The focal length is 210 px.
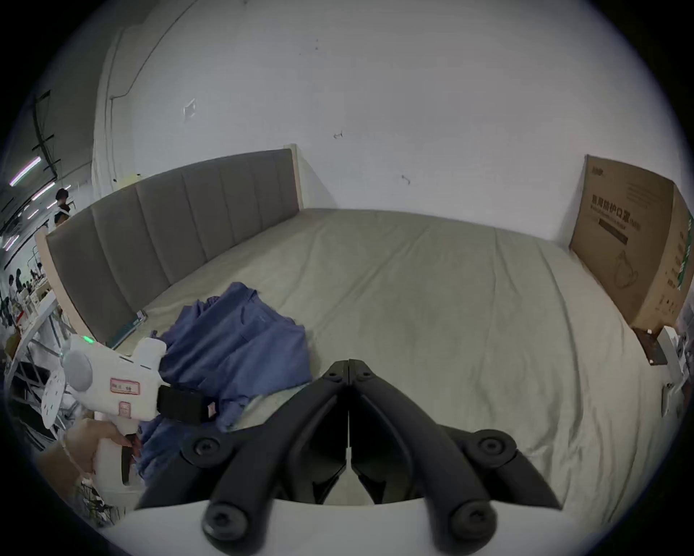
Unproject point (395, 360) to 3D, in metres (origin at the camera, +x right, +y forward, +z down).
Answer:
(0.073, 0.284, 0.122)

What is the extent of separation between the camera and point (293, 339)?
1.064 ft

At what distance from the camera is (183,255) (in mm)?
537

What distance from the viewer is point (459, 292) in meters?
0.40

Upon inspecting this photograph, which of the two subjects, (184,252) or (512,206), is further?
(512,206)

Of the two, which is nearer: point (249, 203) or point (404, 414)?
point (404, 414)

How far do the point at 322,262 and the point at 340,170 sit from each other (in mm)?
646

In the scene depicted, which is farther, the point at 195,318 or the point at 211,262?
the point at 211,262

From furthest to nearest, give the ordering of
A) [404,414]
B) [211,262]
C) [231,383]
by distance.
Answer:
[211,262] → [231,383] → [404,414]

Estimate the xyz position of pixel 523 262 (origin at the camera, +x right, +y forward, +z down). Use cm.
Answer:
(56.1, 49.4, -4.9)

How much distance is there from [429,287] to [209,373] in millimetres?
454

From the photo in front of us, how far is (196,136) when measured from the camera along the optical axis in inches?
44.26

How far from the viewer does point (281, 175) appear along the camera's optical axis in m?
0.89

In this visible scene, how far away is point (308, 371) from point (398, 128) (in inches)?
38.02

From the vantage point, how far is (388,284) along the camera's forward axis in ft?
1.46

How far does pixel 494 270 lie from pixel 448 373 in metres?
0.37

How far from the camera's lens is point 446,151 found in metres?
0.71

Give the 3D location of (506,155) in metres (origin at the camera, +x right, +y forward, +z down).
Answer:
(0.685, 0.601, -0.528)

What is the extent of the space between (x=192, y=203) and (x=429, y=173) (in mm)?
952

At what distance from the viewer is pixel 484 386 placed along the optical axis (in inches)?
8.79

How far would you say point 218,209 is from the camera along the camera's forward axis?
0.63m

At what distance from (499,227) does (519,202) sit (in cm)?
16.3

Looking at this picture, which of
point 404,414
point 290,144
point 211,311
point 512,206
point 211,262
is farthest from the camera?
point 290,144
